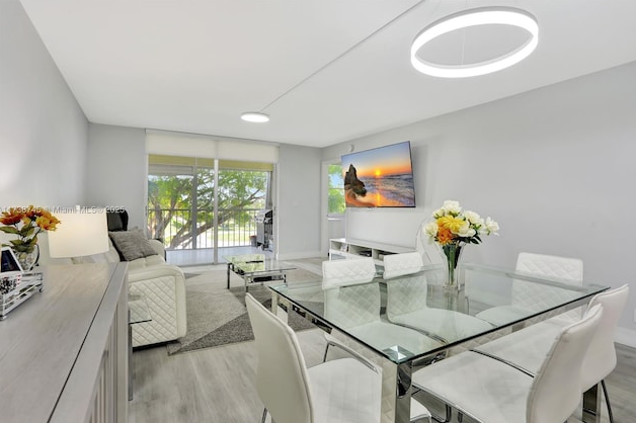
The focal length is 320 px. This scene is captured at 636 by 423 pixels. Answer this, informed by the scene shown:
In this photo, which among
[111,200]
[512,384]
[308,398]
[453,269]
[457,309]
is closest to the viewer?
[308,398]

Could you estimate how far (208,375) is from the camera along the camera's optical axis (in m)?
2.20

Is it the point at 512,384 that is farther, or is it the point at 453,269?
the point at 453,269

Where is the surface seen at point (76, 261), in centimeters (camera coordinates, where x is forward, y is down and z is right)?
(229, 36, -173)

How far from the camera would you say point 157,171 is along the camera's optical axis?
18.6 feet

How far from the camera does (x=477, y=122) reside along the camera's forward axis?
3898mm

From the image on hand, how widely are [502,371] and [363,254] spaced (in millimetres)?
4041

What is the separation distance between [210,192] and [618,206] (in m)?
5.70

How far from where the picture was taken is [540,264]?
8.24 ft

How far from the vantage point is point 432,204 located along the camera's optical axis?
14.7 ft

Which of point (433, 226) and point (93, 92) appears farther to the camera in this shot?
point (93, 92)

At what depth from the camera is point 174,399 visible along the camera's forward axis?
194cm

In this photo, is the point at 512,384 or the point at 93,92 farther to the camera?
the point at 93,92

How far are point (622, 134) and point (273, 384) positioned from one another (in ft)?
11.5

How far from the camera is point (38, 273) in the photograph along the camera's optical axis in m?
1.08

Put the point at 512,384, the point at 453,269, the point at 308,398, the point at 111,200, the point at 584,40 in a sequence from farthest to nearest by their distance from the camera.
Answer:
the point at 111,200 > the point at 584,40 > the point at 453,269 > the point at 512,384 > the point at 308,398

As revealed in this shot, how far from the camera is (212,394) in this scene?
1998mm

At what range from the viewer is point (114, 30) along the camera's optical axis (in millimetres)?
2292

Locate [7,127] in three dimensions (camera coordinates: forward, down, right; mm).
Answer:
(1883, -499, -1831)

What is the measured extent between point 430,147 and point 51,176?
436 cm

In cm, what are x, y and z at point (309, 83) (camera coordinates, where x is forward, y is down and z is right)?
(324, -131, -9)

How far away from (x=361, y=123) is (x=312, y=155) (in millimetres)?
2139

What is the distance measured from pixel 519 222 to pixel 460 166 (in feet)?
3.28
